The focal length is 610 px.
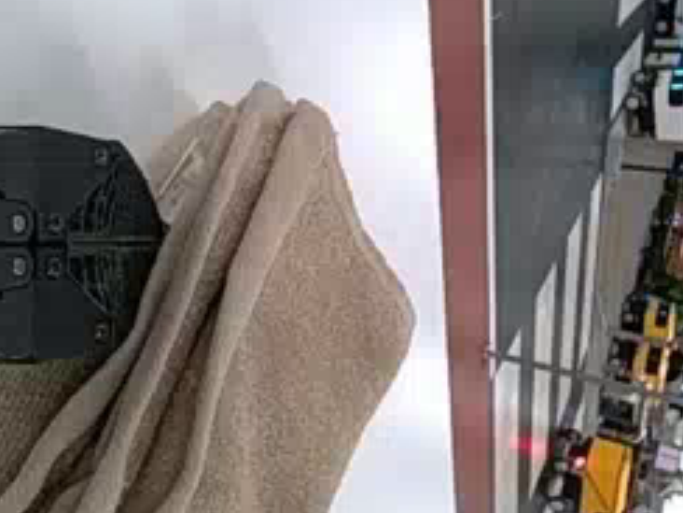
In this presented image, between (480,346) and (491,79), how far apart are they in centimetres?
156.1

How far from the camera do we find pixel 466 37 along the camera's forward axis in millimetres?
2669

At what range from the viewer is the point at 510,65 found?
10.597 feet

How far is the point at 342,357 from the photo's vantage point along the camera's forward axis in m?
0.29

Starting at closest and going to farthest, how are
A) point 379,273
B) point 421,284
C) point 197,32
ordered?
1. point 197,32
2. point 379,273
3. point 421,284

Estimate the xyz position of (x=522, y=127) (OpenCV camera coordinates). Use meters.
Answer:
(1.086, -0.774, 3.585)

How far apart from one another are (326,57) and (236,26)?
0.220 ft

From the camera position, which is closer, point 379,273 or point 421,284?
point 379,273

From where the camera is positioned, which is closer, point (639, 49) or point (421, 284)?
point (421, 284)

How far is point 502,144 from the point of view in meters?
3.35

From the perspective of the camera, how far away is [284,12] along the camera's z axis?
0.28 meters

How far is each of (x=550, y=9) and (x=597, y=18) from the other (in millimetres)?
1471

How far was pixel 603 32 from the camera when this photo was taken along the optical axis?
202.17 inches

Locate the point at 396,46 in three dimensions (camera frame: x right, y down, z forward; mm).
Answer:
(34, -130, 370)

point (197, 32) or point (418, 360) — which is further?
point (418, 360)

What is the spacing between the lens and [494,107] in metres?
3.13

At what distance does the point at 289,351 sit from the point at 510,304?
12.914ft

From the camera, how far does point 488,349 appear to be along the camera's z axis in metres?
3.72

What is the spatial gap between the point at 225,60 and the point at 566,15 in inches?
172.71

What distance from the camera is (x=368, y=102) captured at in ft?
1.17

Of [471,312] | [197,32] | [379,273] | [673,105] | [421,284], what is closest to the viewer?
[197,32]

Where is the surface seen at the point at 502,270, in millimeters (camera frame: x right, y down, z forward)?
(1004, 86, 3745)

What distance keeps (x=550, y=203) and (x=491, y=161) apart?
56.61 inches
